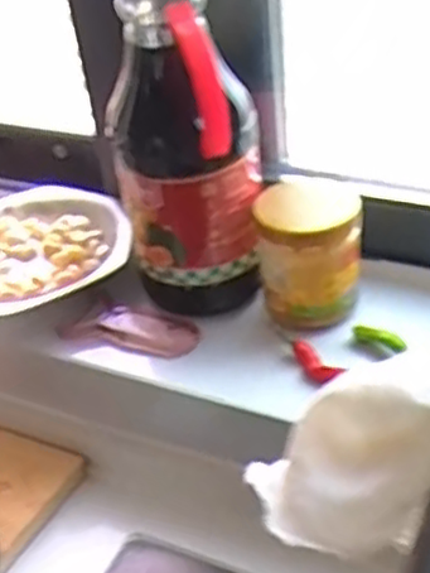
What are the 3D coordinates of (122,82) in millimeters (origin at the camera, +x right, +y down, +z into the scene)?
(-67, -149, 626)

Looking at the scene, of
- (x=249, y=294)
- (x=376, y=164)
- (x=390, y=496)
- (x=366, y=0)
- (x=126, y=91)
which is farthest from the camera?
(x=376, y=164)

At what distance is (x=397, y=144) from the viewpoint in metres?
0.851

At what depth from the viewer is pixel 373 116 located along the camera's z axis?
2.692 feet

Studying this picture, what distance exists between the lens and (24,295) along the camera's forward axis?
2.327 ft

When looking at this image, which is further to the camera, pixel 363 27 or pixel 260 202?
pixel 363 27

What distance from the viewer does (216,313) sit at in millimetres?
692

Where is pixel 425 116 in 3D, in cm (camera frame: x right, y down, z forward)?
(21.8, -17.4, 85.4)

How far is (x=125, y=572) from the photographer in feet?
2.038

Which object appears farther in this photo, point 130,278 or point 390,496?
point 130,278

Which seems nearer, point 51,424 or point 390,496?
point 390,496

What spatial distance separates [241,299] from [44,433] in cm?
22.3

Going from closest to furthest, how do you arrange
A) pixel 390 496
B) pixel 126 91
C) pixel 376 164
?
pixel 390 496
pixel 126 91
pixel 376 164

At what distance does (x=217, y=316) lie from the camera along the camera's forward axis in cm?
69.0

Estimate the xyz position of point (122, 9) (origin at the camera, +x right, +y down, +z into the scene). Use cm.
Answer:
(-6.5, -19.5, 60.7)

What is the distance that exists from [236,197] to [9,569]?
1.122ft

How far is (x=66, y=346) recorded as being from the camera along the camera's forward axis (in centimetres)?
71.3

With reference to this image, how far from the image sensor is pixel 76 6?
0.764 m

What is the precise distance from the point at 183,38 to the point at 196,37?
0.049 feet

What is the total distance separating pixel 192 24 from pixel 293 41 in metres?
0.166

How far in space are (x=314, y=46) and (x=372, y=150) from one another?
0.466 feet

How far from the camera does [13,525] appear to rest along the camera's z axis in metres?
0.651

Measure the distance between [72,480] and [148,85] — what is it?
1.086ft
